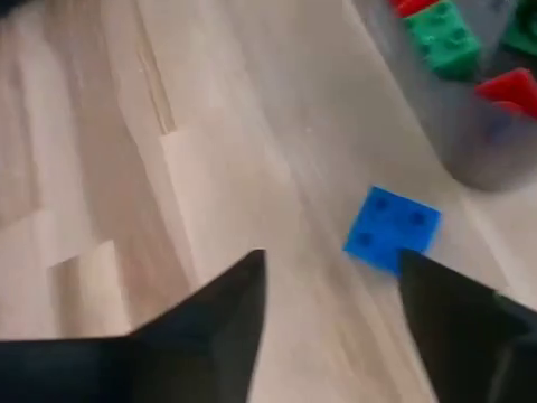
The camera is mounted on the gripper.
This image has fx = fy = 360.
Question: Should someone behind the camera, looking the same way, grab the small blue block at pixel (396, 224) with their left or right hand to avoid reaching across their body?
Answer: Right

Question: If the two vertical halves of the frame changed places, would the small blue block at pixel (396, 224) be found to the left of the centre line?
Answer: Yes

